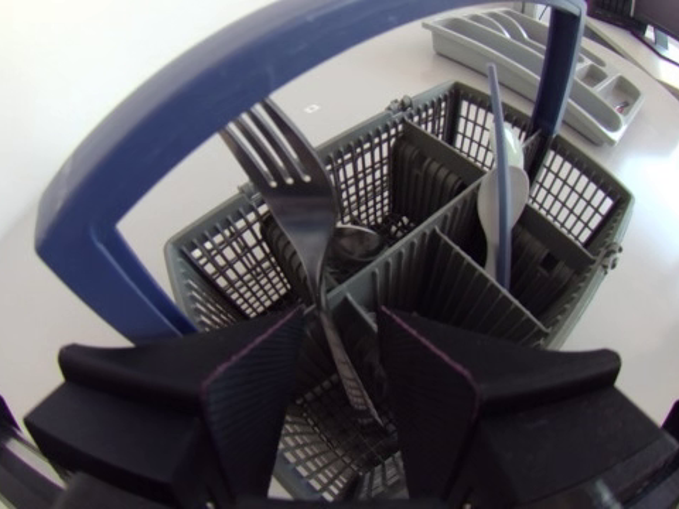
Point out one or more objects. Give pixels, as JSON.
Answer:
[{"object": "fork", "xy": [290, 198]}]

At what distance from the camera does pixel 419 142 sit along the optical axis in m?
0.195

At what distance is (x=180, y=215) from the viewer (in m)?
0.317

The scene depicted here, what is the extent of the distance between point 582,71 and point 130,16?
2.473 ft

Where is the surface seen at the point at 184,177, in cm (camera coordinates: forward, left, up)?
(35.1, 18.9, 9.1)

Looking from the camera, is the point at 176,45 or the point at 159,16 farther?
the point at 176,45

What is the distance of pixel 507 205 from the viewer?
156 mm

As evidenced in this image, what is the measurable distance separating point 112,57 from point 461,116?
544 mm

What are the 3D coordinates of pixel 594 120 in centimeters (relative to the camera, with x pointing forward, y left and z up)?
(27.8, -31.9, 15.8)

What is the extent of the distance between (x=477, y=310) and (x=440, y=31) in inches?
17.62

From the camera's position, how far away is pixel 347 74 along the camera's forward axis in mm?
435

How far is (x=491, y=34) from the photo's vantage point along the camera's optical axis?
1.292 ft

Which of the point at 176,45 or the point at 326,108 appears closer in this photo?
the point at 326,108

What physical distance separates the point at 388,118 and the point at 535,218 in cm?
11.0

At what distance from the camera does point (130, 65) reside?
394mm

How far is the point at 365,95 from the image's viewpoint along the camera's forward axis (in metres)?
0.396

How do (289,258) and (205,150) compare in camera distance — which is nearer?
(289,258)

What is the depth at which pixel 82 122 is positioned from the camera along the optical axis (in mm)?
393
